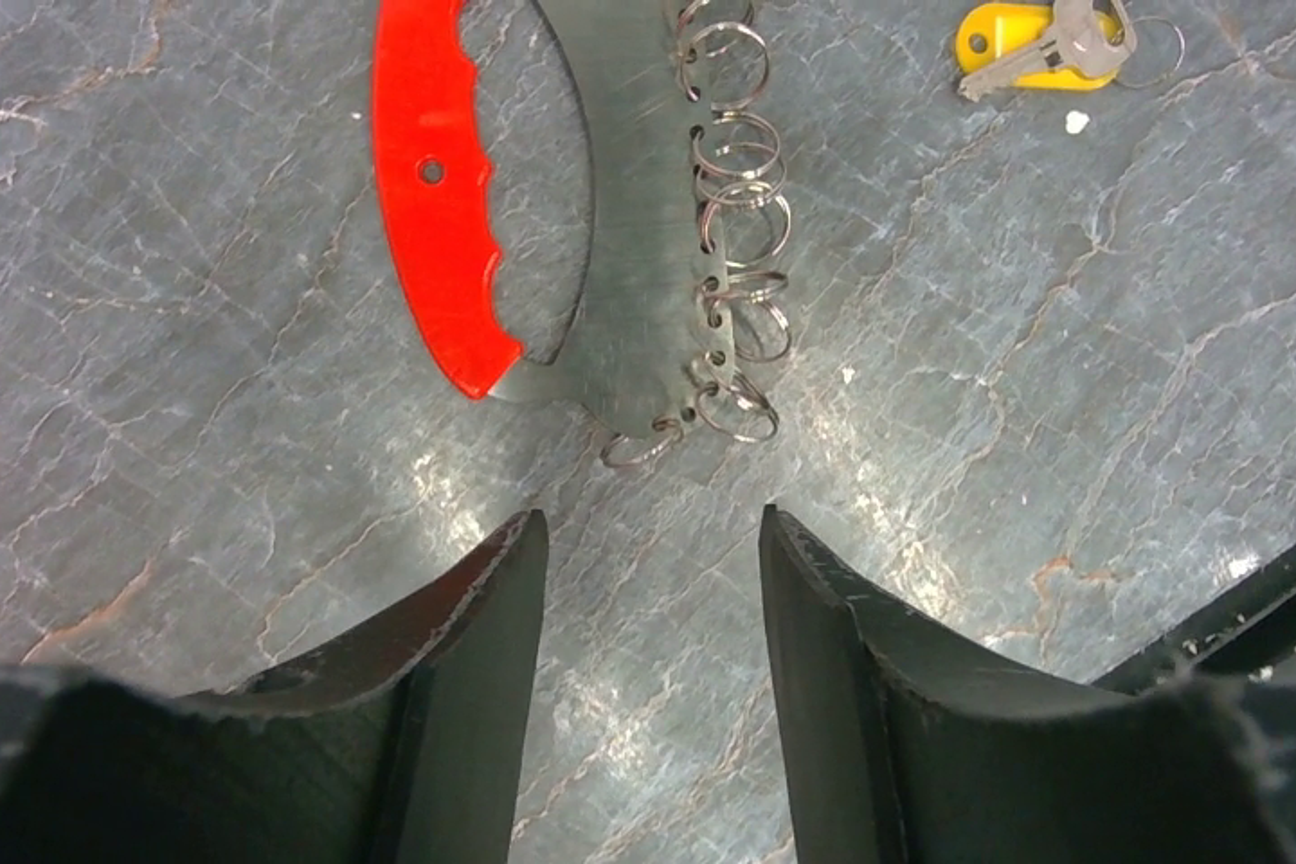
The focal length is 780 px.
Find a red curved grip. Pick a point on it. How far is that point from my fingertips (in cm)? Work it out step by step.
Where the fingertips would meet: at (653, 531), depth ≈ 14.9 cm
Red curved grip: at (445, 251), depth ≈ 20.3 cm
Ahead = object depth - fingertip depth = 20.3 - 14.9 = 5.4 cm
Right of the fingertips ≈ -5.5 cm
Down from the fingertips ≈ -6.6 cm
Total distance = √(ahead² + right² + down²) = √(5.4² + (-5.5)² + (-6.6)²) = 10.1 cm
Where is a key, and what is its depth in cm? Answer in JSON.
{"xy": [1071, 44], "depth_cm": 21.7}
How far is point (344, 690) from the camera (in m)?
0.07
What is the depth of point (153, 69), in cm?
19.4
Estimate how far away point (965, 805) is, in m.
0.05
